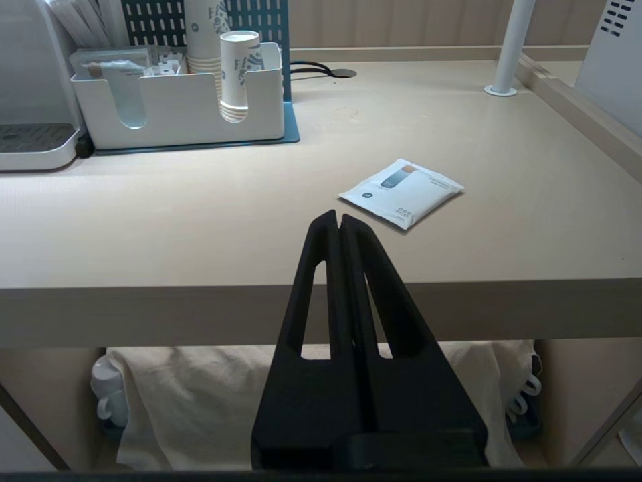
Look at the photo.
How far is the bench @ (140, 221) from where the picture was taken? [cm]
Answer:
Approx. 48.9 cm.
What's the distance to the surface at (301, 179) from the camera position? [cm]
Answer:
Approx. 56.3 cm.
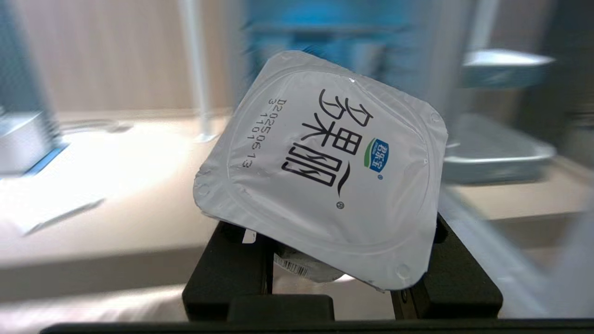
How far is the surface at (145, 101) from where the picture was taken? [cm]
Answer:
Approx. 106.2 cm.
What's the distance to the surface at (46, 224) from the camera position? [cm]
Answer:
Approx. 51.8 cm.
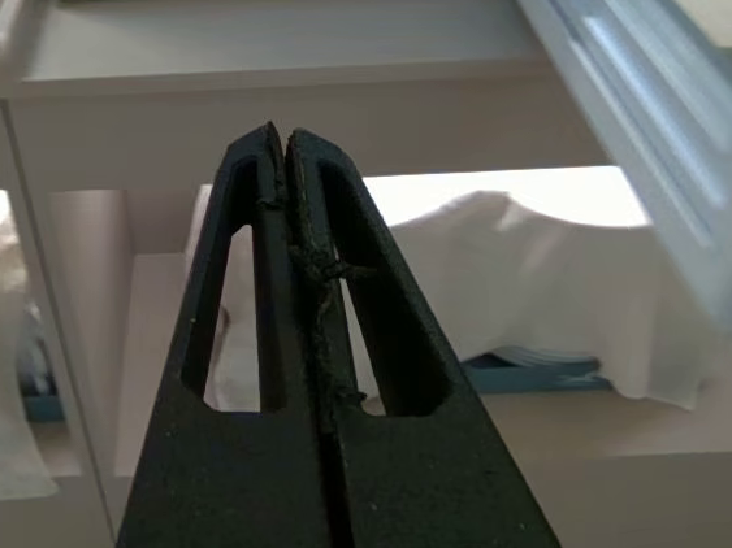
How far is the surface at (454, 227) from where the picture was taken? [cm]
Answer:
Approx. 86.5 cm.
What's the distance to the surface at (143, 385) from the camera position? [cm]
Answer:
Approx. 96.3 cm.
